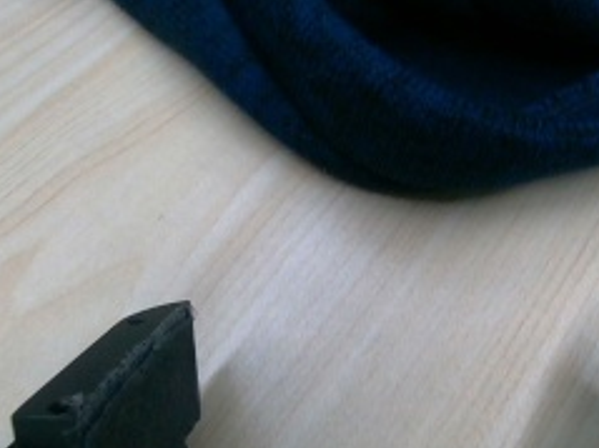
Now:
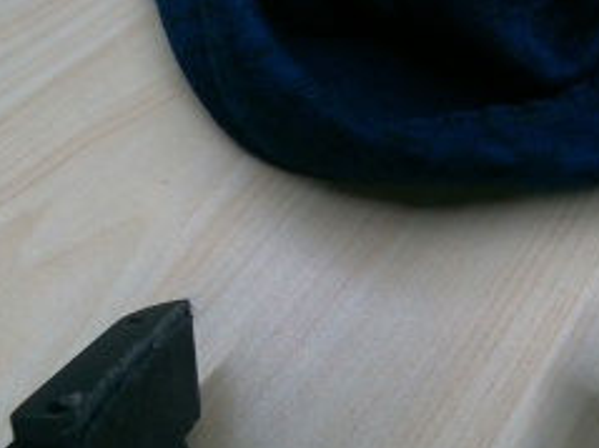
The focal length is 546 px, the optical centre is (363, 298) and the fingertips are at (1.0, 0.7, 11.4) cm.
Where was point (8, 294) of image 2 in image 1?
[2, 343]
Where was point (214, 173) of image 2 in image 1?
[213, 208]
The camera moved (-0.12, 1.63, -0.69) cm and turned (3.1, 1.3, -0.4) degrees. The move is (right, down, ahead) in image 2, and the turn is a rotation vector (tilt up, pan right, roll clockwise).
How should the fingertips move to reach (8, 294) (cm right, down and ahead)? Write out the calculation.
Same point in image 1: (2, 343)
Lens distortion: small
With the camera's turn undone = (2, 343) rotated by (-3.1, -1.3, 0.4) degrees = (-19, 371)
Disparity in y = 371 - 294 = 77 px
Pixels from centre = 371 - 298 = 73 px
Depth = (focal length × move down - pixels from centre × move ahead) / disparity = (546 × 1.63 - 73 × (-0.69)) / 77 = (889.98 - (-50.37)) / 77 = 940.35 / 77 = 12.2 cm
Right of the camera = (x - centre x) × depth / focal length = (8 - 363) × 12.2 / 546 = -7.9 cm
Down from the camera = (y - centre y) × depth / focal length = (294 - 298) × 12.2 / 546 = -0.1 cm
Offset = (right, down, depth) - fingertips = (-7.9, -0.1, 12.2) - (1.0, 0.7, 11.4) = (-8.9, -0.8, 0.8) cm
Would closing now pinch that exact spot? no
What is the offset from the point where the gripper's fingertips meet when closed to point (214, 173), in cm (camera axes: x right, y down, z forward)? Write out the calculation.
Same point in image 1: (213, 208)
Lens distortion: small
With the camera's turn undone = (213, 208) rotated by (-3.1, -1.3, 0.4) degrees = (201, 237)
Disparity in y = 237 - 173 = 64 px
Pixels from centre = 237 - 298 = -61 px
Depth = (focal length × move down - pixels from centre × move ahead) / disparity = (546 × 1.63 - (-61) × (-0.69)) / 64 = (889.98 - 42.09) / 64 = 847.89 / 64 = 13.2 cm
Right of the camera = (x - centre x) × depth / focal length = (214 - 363) × 13.2 / 546 = -3.6 cm
Down from the camera = (y - centre y) × depth / focal length = (173 - 298) × 13.2 / 546 = -3.0 cm
Offset = (right, down, depth) - fingertips = (-3.6, -3.0, 13.2) - (1.0, 0.7, 11.4) = (-4.6, -3.7, 1.8) cm
Would closing now pinch that exact spot? no
